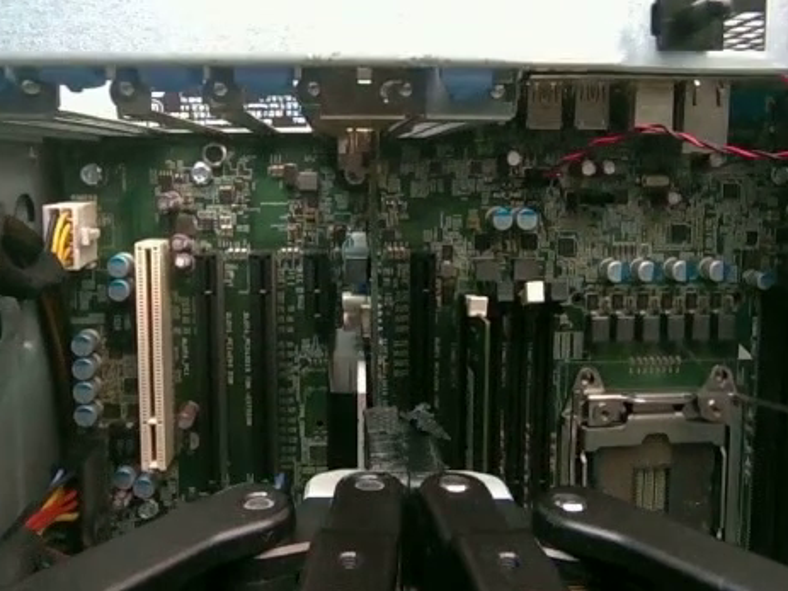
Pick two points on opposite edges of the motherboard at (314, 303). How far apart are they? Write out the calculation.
Physical size ≈ 27.3 cm
Edges: (70, 300), (757, 310)
Size in the image = √((757 - 70)² + (310 - 300)²) = 687 px
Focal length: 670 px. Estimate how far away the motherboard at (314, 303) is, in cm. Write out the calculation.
Depth = focal length × physical size / size in the image = 670 × 27.3 / 687 = 26.6 cm
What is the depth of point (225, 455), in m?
0.262
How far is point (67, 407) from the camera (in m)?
0.256
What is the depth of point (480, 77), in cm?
13.8
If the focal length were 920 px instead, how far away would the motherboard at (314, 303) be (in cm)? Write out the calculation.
Depth = focal length × physical size / size in the image = 920 × 27.3 / 687 = 36.6 cm
